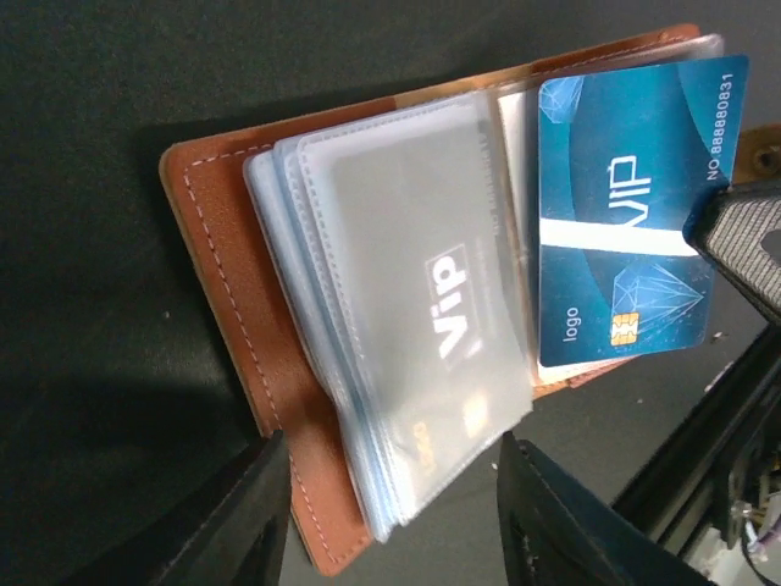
For the blue card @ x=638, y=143, give the up-or-down offset from the gripper's boresight in the wrist image. Tell me briefly.
The blue card is 2.1 inches up.
State the gripper-frame displacement from the fingertips to the card holder @ x=201, y=176. Reply in plain English.
To get to the card holder @ x=201, y=176: 1.3 inches left, 2.1 inches up and 0.4 inches forward.
Depth to the blue card, please. Tell me briefly.
It's about 4.9 inches away.
